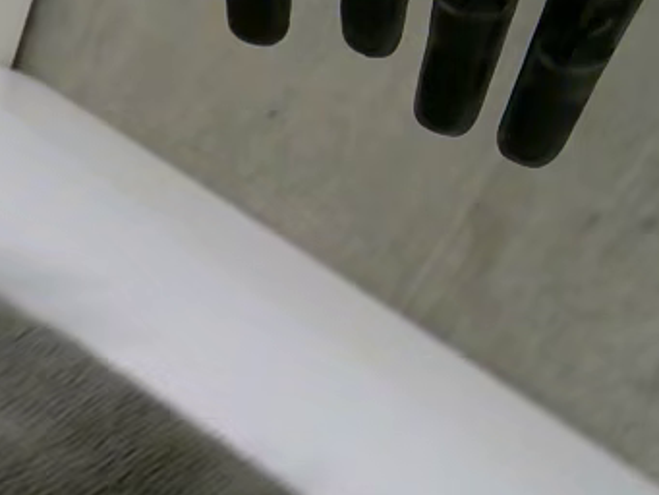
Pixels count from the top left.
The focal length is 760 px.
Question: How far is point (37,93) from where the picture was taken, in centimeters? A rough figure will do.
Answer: Approximately 83 centimeters.

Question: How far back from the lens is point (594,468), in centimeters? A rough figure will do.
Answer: Approximately 58 centimeters.

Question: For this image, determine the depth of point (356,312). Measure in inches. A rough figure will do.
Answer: Approximately 25 inches.

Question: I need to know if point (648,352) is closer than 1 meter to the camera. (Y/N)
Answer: Y.

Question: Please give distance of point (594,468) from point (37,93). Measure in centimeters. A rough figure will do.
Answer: Approximately 67 centimeters.

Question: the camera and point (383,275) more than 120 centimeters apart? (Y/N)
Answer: N.

